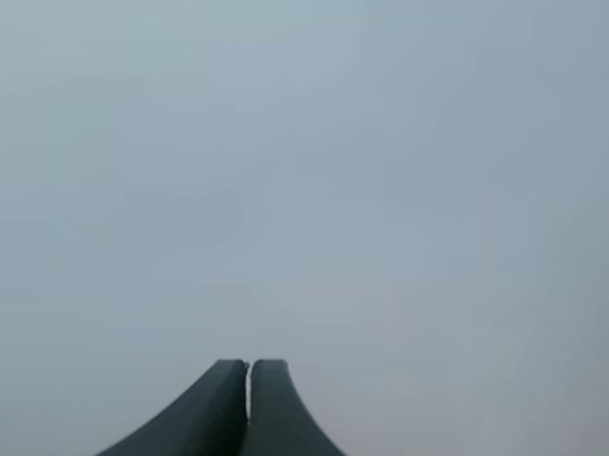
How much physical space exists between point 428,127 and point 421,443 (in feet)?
0.909

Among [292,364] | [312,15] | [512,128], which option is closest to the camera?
[312,15]

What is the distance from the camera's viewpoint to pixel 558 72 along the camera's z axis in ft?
0.844

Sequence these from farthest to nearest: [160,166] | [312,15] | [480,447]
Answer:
[480,447] → [160,166] → [312,15]

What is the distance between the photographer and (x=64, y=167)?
0.305m

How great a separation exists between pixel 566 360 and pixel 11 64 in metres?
0.390

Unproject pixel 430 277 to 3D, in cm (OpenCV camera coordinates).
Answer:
(8.0, 3.1, 33.3)

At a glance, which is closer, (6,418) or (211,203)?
(211,203)

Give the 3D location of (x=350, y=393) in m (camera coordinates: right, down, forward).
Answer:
(0.035, 0.127, 0.398)

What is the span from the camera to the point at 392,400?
0.399 meters

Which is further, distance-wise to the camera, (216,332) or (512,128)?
(216,332)

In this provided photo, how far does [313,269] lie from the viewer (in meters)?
0.335

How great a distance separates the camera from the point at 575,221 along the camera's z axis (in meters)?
0.302

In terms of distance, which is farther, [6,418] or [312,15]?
[6,418]

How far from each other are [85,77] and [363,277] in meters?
0.197

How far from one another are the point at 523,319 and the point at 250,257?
0.185m

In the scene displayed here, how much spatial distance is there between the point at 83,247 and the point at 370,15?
22.5cm

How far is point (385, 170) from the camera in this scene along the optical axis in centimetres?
29.4

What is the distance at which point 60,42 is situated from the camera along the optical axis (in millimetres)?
264

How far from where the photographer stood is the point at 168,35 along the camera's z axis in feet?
0.853

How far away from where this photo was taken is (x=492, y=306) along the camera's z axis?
1.122 ft

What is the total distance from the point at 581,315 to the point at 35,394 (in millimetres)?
421

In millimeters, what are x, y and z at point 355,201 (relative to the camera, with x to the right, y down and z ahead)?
(30, -15, 306)
